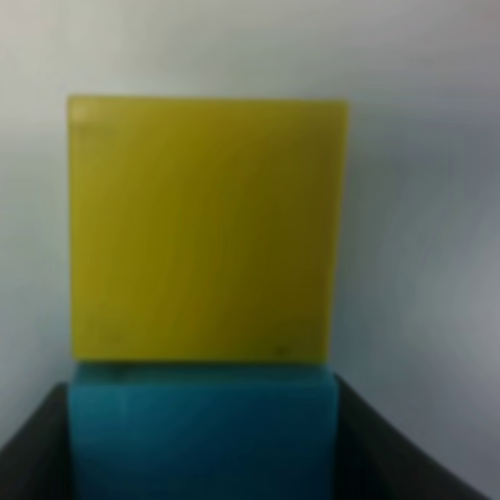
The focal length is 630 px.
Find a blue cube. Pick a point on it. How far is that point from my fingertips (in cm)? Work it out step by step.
Where the fingertips would meet: at (183, 408), depth ≈ 12.0 cm
Blue cube: at (199, 431), depth ≈ 10.4 cm
Ahead = object depth - fingertip depth = 10.4 - 12.0 = -1.6 cm
Right of the fingertips ≈ 0.2 cm
Down from the fingertips ≈ 0.0 cm
Straight-line distance = √(ahead² + right² + down²) = √((-1.6)² + 0.2² + 0.0²) = 1.6 cm
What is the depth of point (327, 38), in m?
0.125
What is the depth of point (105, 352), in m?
0.101
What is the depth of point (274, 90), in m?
0.127
